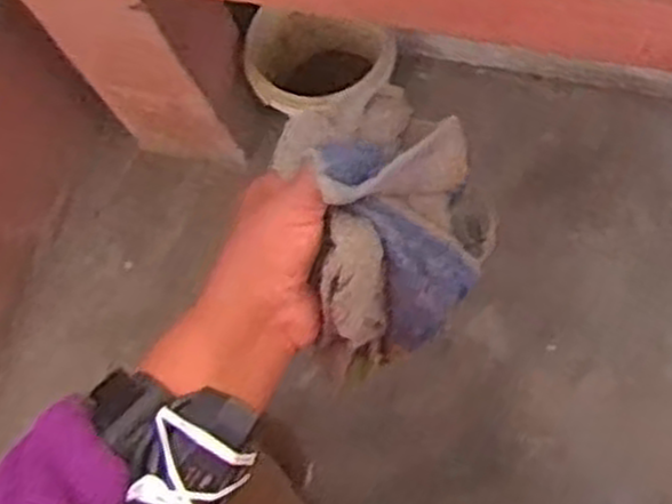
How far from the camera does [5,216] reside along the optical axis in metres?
0.940

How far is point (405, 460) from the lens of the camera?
3.019 ft

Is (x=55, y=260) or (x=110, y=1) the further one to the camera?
(x=55, y=260)

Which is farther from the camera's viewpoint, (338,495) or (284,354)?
(338,495)

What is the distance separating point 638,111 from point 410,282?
606mm

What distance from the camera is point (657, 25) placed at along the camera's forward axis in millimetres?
463

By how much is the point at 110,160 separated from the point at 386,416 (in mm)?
414

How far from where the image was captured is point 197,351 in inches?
17.95

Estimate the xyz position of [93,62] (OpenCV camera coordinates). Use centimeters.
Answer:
(-23.8, -18.9, 92.1)

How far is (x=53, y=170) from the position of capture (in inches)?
38.71

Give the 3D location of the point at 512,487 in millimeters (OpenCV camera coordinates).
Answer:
(176, 233, 899)

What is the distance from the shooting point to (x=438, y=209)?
0.498 meters

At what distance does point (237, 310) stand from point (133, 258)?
24.61 inches

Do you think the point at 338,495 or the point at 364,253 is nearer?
the point at 364,253

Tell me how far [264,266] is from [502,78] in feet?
2.169

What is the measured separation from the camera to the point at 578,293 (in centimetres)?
93.5

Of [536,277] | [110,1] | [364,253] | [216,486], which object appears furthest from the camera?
[536,277]

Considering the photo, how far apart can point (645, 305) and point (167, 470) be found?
645 millimetres

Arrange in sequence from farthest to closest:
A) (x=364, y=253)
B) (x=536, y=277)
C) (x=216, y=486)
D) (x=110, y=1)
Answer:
(x=536, y=277), (x=110, y=1), (x=364, y=253), (x=216, y=486)

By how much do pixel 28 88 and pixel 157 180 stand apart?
185 millimetres

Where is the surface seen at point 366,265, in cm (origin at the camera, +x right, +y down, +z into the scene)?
(1.6, 0.7, 46.6)

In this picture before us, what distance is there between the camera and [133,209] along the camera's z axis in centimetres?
105.4

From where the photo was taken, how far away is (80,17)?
0.855 m
